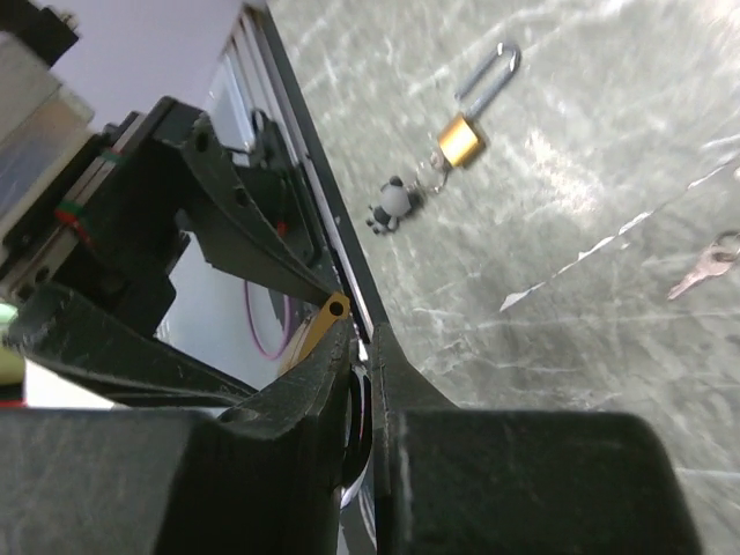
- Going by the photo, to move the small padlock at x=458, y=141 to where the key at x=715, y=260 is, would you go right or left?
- Right.
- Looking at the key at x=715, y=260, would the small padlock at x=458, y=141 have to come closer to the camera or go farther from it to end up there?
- Closer.
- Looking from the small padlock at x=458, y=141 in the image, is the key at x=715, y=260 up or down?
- Down.
